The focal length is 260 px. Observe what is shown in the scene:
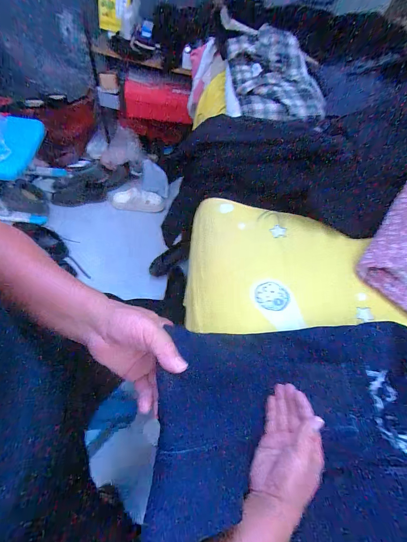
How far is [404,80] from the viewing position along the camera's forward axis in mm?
640

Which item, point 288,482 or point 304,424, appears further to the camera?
point 304,424

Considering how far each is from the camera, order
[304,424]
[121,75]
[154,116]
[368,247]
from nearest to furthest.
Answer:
1. [304,424]
2. [368,247]
3. [121,75]
4. [154,116]

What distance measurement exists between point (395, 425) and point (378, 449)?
1.84 inches

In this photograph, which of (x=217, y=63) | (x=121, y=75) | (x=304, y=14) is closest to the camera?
(x=304, y=14)

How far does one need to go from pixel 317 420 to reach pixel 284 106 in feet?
2.549

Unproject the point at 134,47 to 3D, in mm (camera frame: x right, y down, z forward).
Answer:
(-287, -935, 1080)

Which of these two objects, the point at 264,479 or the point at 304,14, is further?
the point at 304,14

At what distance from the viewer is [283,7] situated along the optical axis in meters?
0.708

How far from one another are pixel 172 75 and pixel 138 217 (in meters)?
0.663

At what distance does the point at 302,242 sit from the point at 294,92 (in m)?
0.479

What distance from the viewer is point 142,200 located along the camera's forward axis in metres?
1.336

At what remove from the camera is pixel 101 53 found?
111.2cm

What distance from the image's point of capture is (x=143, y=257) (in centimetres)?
146.3

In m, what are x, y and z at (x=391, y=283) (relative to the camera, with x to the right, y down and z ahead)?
(0.415, 0.028, 0.569)

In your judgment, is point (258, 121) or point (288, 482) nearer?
point (288, 482)

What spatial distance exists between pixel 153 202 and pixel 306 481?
1.258m

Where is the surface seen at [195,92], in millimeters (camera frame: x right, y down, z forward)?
(-33, -776, 1120)

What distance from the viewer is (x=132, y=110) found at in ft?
4.401

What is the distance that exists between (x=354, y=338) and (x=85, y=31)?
1448 mm

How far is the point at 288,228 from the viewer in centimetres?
63.4

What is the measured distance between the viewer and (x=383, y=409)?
401mm

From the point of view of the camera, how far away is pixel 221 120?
2.557ft
